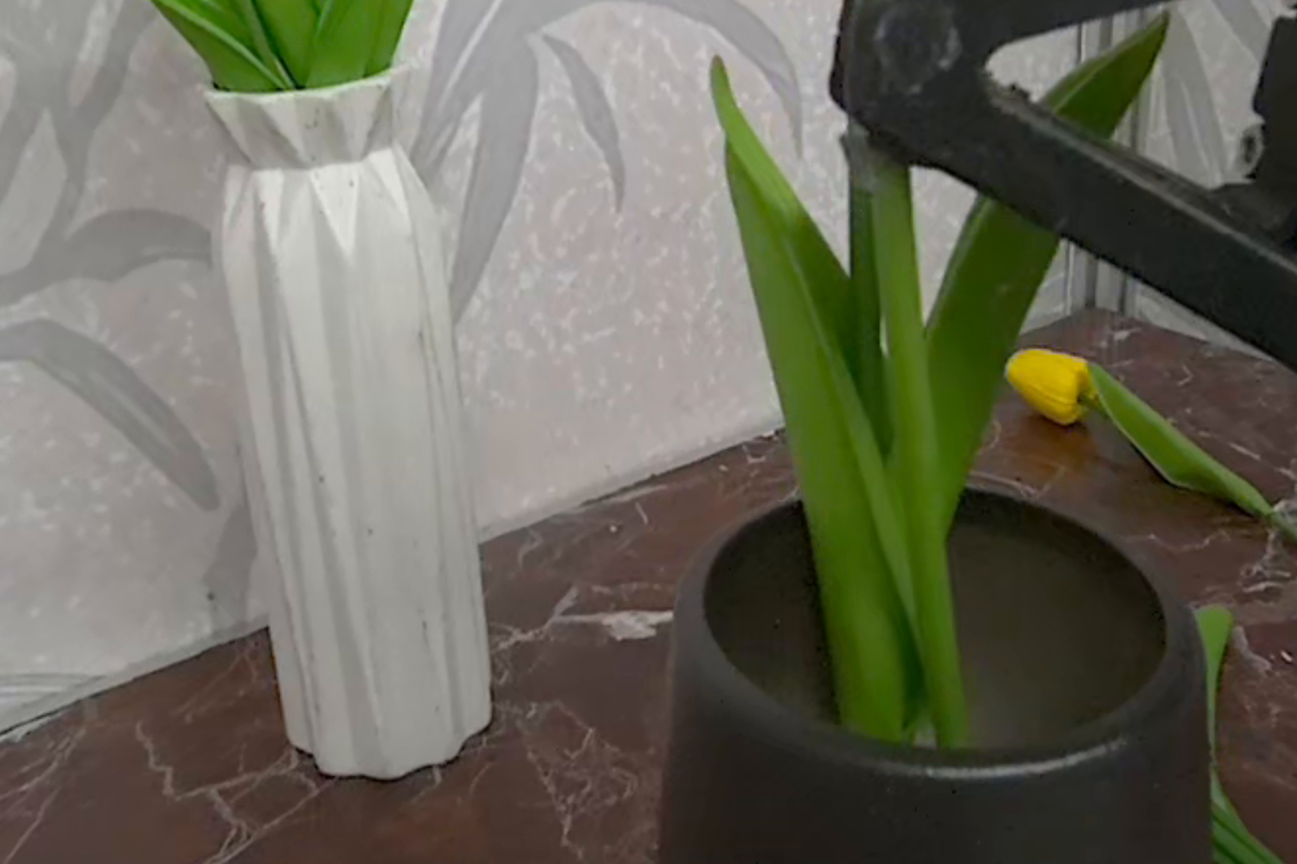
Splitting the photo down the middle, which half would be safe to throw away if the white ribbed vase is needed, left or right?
Right
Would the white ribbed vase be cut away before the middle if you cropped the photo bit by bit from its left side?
Yes
